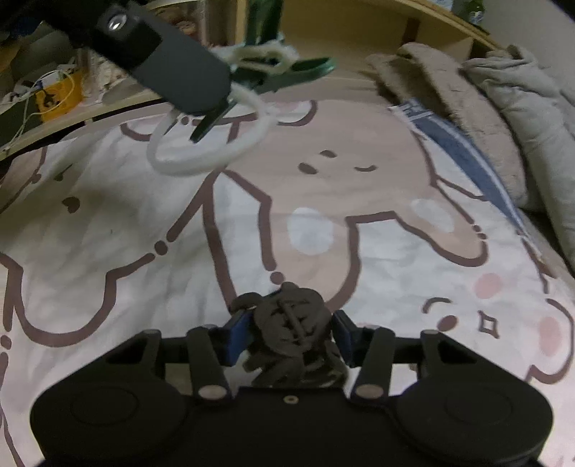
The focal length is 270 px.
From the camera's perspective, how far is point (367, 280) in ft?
0.77

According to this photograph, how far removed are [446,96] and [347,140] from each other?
0.25 m

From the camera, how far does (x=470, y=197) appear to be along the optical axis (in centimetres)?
32.4

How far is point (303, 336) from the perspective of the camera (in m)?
0.12

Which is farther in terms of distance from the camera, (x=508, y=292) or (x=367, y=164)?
(x=367, y=164)

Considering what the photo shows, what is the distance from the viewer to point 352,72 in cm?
61.7

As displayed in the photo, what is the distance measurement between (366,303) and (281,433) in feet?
0.62

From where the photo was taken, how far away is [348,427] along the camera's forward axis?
1.79 inches

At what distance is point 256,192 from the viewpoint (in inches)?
10.71

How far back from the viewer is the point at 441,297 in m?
0.23

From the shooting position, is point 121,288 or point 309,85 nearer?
point 121,288

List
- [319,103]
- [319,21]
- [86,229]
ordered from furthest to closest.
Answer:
[319,21]
[319,103]
[86,229]

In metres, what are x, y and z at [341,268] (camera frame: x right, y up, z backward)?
(0.043, -0.017, -0.238)

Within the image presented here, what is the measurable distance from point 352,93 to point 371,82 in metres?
0.09

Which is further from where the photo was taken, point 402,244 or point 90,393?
point 402,244

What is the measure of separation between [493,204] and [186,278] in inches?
16.47

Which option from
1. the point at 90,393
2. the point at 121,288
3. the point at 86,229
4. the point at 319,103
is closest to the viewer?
the point at 90,393

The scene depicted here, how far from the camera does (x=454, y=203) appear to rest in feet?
1.03

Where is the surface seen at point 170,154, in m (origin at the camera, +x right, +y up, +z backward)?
(-0.151, 0.117, -0.289)

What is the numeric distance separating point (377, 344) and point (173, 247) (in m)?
0.19

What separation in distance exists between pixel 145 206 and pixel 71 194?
11.4 cm

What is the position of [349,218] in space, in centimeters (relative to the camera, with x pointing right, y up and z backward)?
(5.9, 3.2, -27.8)

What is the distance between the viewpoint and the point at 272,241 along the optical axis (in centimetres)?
24.1
